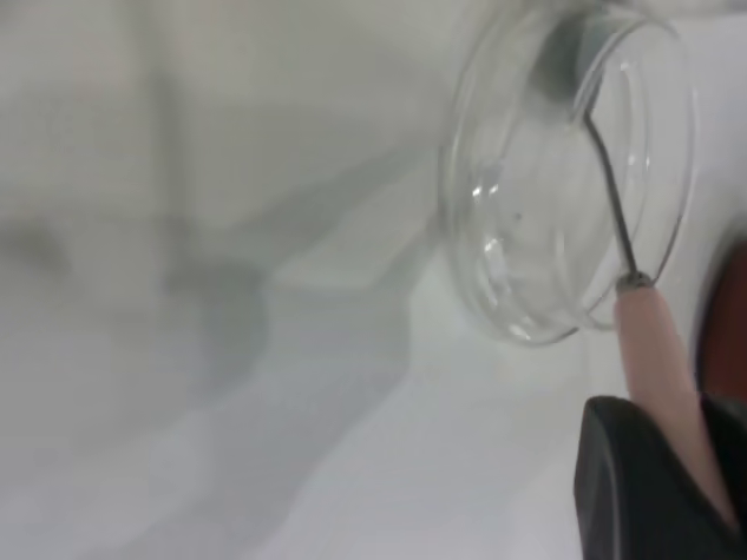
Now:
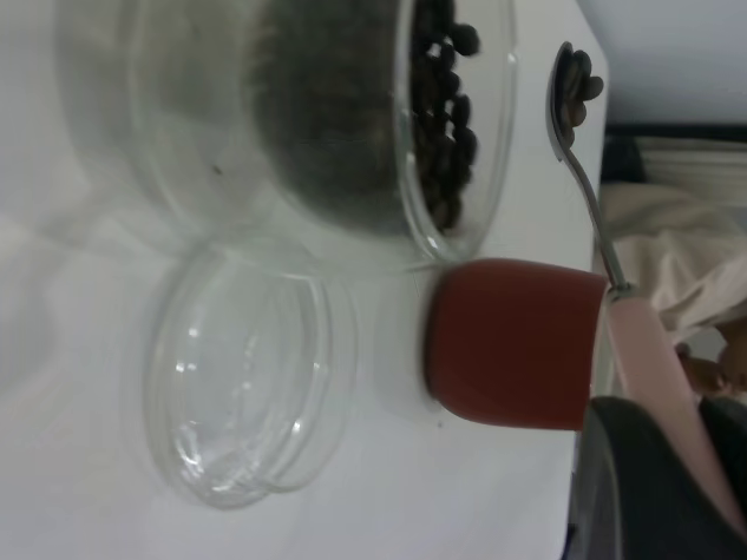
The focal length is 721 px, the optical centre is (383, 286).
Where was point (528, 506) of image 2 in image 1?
out of view
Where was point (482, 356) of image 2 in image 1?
out of view
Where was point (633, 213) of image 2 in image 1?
out of view
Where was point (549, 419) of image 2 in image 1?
out of view
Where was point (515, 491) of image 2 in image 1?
out of view
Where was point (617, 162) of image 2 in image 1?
out of view
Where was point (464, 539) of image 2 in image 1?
out of view
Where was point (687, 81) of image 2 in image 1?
out of view
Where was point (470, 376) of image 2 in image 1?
out of view
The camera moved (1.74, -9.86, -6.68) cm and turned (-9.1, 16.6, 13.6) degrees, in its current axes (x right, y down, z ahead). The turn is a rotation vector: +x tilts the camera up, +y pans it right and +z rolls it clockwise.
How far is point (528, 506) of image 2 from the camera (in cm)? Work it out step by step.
Same point in image 1: out of view, so can't triangulate
Estimated depth ≈ 67.1 cm
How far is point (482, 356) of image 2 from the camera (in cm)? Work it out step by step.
Same point in image 1: out of view, so can't triangulate
Estimated depth ≈ 36.6 cm
